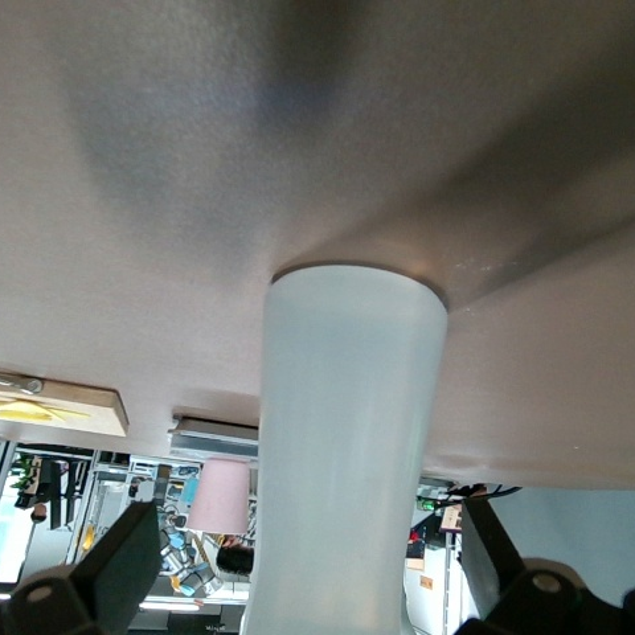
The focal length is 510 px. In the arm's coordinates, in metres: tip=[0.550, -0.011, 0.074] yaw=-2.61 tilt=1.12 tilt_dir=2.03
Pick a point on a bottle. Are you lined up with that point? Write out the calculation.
Bottle: at (343, 451)
Spot straight below the gripper: (312, 505)
Error right in the picture ≈ 0.008 m
Error up in the picture ≈ 0.006 m
Picture right, in the arm's axes = (cos(yaw), sin(yaw)) = (cos(-2.61), sin(-2.61)) = (-0.862, -0.507)
Picture up, in the arm's axes = (-sin(yaw), cos(yaw)) = (0.507, -0.862)
Move = error right · picture right + error up · picture up = 0.008 · (-0.862, -0.507) + 0.006 · (0.507, -0.862) = (-0.004, -0.009) m
New position = tip + move = (0.550, -0.011) + (-0.004, -0.009) = (0.546, -0.020) m
Distance to move = √((-0.004)² + (-0.009)²) = 0.010 m
Lined up (within 0.02 m)? 0.010 < 0.02, so yes
